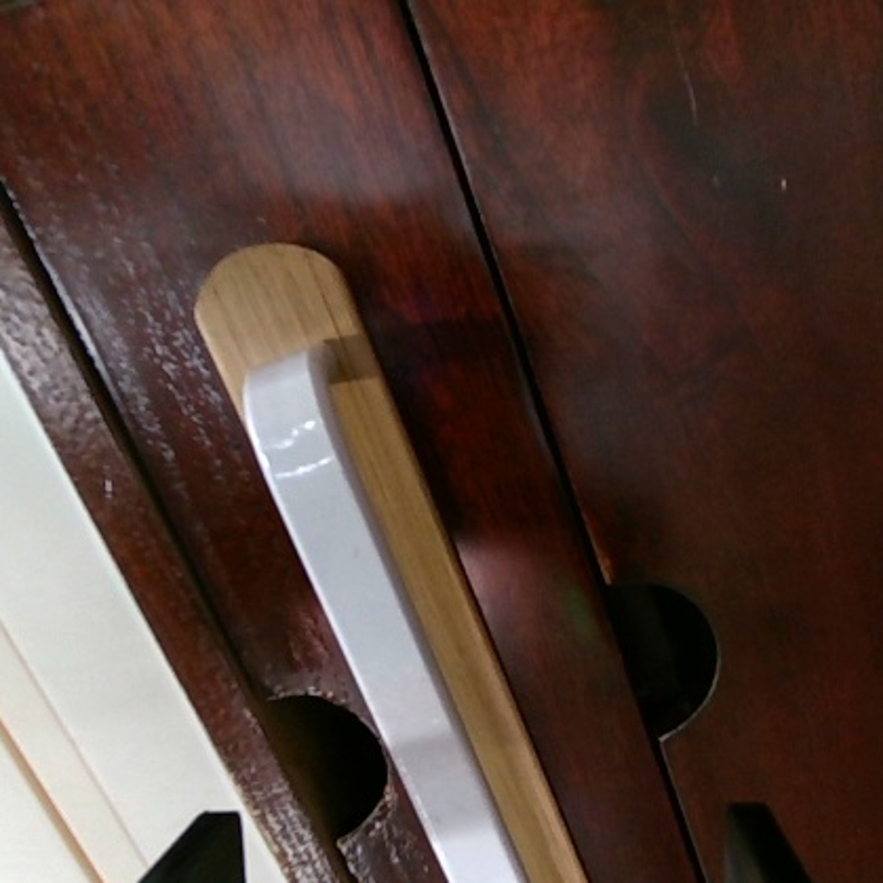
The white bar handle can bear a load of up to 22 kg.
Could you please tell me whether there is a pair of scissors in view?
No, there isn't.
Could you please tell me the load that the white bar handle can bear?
22 kg.
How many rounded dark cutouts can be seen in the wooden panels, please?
Two.
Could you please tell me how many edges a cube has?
Twelve edges.
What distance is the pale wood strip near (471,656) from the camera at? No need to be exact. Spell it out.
eighteen centimetres
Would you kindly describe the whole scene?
The photo is a close, tilted view of dark reddish-brown wooden panels separated by narrow gaps. A glossy white bar on a light wood backing runs down one panel, and rounded dark cutouts sit along the panel edges. A pale surface shows at the lower left, and dark gripper tips appear at the bottom edge.
